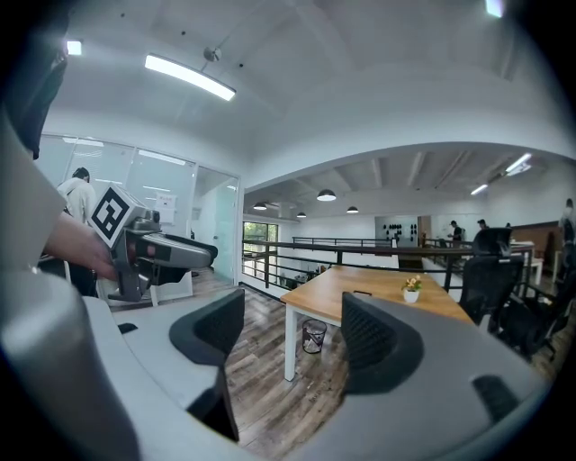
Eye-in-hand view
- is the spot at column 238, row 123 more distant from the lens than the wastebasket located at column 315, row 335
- Yes.
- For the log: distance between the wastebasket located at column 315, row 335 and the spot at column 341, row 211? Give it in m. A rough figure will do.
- 6.04 m.
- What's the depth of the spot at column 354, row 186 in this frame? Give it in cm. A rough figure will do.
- 538 cm.
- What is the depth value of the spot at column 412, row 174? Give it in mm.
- 3751 mm.
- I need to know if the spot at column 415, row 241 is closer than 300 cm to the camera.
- No.
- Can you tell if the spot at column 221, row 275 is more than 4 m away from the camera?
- No.
